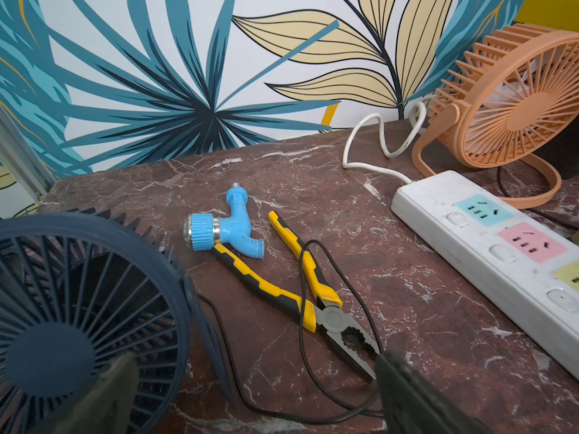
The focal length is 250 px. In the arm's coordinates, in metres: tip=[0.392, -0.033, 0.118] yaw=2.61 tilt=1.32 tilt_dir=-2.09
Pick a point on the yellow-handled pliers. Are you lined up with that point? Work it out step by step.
Yellow-handled pliers: pixel (326, 319)
Where the gripper would land if it went straight down: (266, 429)
Offset right in the image ~ 0.050 m
Offset up in the image ~ 0.061 m
Image right, in the arm's axes = (cos(yaw), sin(yaw)) = (cos(2.61), sin(2.61)) = (-0.862, 0.507)
Image up, in the arm's axes = (-sin(yaw), cos(yaw)) = (-0.507, -0.862)
Move = offset right * image right + offset up * image up = 0.050 * (-0.862, 0.507) + 0.061 * (-0.507, -0.862) = (-0.074, -0.027) m
New position = tip + move = (0.392, -0.033) + (-0.074, -0.027) = (0.318, -0.060) m
Length of the move = sqrt((-0.074)**2 + (-0.027)**2) = 0.079 m
Lined up (within 0.02 m)? 0.079 >= 0.02, so no
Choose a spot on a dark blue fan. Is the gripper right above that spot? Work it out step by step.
Dark blue fan: pixel (47, 292)
Where the gripper would land if it went straight down: (266, 429)
Offset right in the image ~ -0.100 m
Offset up in the image ~ 0.030 m
Image right, in the arm's axes = (cos(yaw), sin(yaw)) = (cos(2.61), sin(2.61)) = (-0.862, 0.507)
Image up, in the arm's axes = (-sin(yaw), cos(yaw)) = (-0.507, -0.862)
Move = offset right * image right + offset up * image up = -0.100 * (-0.862, 0.507) + 0.030 * (-0.507, -0.862) = (0.071, -0.077) m
New position = tip + move = (0.392, -0.033) + (0.071, -0.077) = (0.463, -0.110) m
Length of the move = sqrt(0.071**2 + (-0.077)**2) = 0.105 m
Lined up (within 0.02 m)? 0.105 >= 0.02, so no
